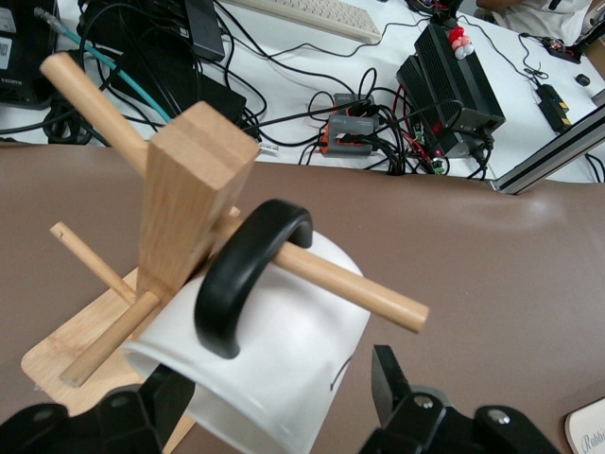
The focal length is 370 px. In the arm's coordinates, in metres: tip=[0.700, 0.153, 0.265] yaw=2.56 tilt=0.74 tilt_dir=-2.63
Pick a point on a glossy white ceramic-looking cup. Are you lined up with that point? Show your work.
Glossy white ceramic-looking cup: at (274, 359)
Spot straight below the gripper: (282, 369)
Error right in the picture ≈ -0.014 m
Error up in the picture ≈ -0.003 m
Picture right, in the arm's axes = (cos(yaw), sin(yaw)) = (cos(2.56), sin(2.56)) = (-0.836, 0.549)
Picture up, in the arm's axes = (-sin(yaw), cos(yaw)) = (-0.549, -0.836)
Move = error right × picture right + error up × picture up = -0.014 × (-0.836, 0.549) + (-0.003) × (-0.549, -0.836) = (0.013, -0.005) m
New position = tip + move = (0.700, 0.153) + (0.013, -0.005) = (0.713, 0.148) m
Length of the move = √(0.013² + (-0.005)²) = 0.014 m
Lined up (within 0.02 m)? 0.014 < 0.02, so yes
